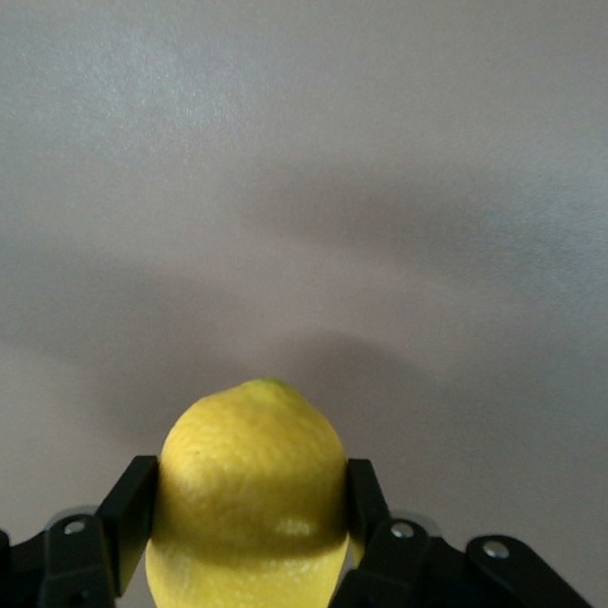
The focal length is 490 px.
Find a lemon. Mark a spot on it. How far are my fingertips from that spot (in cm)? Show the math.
Where the fingertips would meet: at (251, 495), depth ~ 16.4 cm
Lemon: at (248, 525), depth ~ 12.4 cm
Forward = object depth - fingertip depth = 12.4 - 16.4 = -4.0 cm
Right of the fingertips ~ 0.2 cm
Down from the fingertips ~ -0.7 cm
Total distance = sqrt(forward**2 + right**2 + down**2) = sqrt((-4.0)**2 + 0.2**2 + (-0.7)**2) = 4.1 cm
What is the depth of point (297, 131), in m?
0.205
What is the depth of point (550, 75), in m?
0.195
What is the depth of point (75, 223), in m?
0.221
